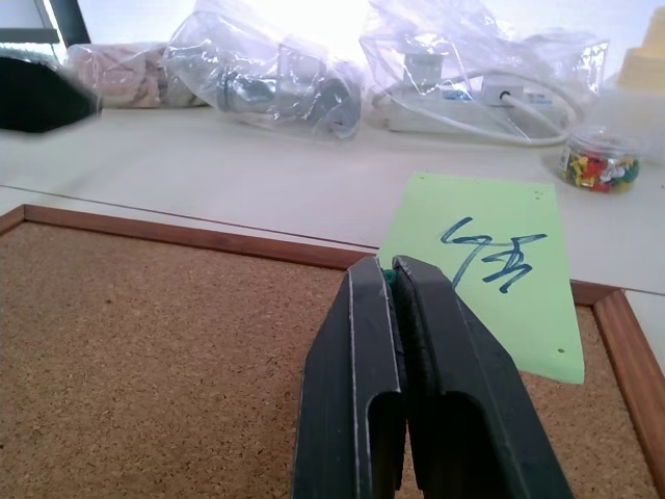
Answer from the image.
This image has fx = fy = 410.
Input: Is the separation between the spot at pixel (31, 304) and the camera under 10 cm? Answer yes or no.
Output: No.
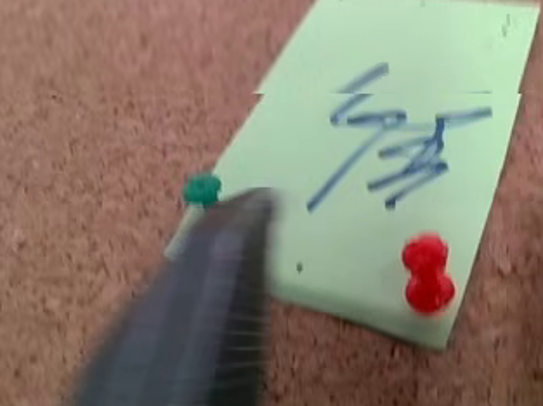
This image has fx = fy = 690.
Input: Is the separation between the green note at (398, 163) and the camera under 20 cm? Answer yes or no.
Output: Yes.
